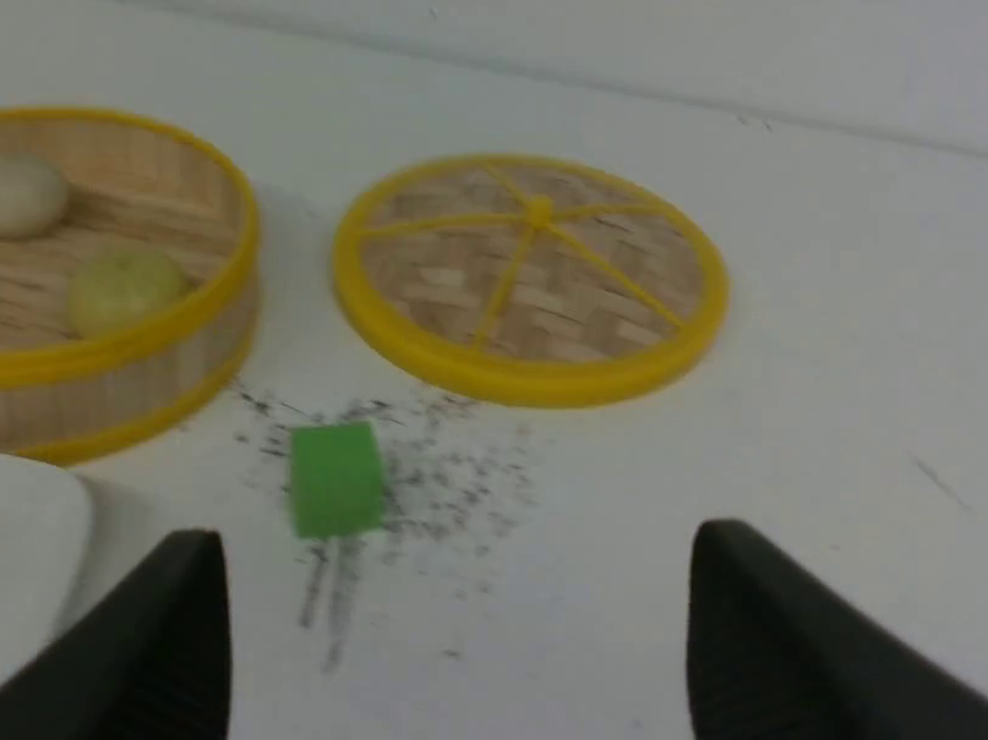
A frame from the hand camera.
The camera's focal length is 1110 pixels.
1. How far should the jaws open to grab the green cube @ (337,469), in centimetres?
Around 3.9 cm.
